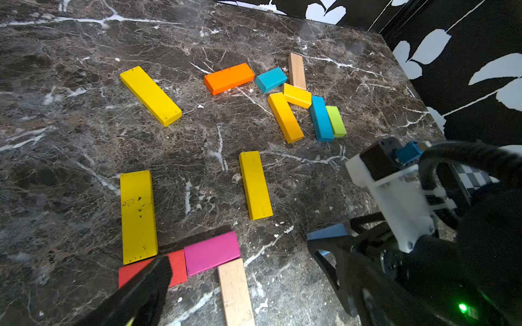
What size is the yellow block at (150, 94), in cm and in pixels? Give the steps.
Real span ≈ 9.3 cm
Opposite edges: (128, 70), (174, 120)
Apparent span = √((174 − 128)² + (120 − 70)²) = 68 px
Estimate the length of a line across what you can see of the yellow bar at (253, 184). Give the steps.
Real span ≈ 3.2 cm
Opposite edges: (244, 187), (266, 182)
Apparent span = √((266 − 244)² + (187 − 182)²) = 23 px
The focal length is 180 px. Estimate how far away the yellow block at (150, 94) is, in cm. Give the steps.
Distance = focal length × real span / apparent span = 180 × 9.3 / 68 = 24.6 cm
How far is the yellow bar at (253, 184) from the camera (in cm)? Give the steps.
Distance = focal length × real span / apparent span = 180 × 3.2 / 23 = 25.0 cm
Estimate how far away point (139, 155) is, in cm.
23.4
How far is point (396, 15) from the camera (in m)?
0.61
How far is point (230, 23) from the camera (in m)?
0.39
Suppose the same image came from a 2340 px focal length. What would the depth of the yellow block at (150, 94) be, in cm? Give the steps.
Distance = focal length × real span / apparent span = 2340 × 9.3 / 68 = 320.0 cm
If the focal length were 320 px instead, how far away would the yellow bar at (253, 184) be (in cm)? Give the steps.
Distance = focal length × real span / apparent span = 320 × 3.2 / 23 = 44.5 cm
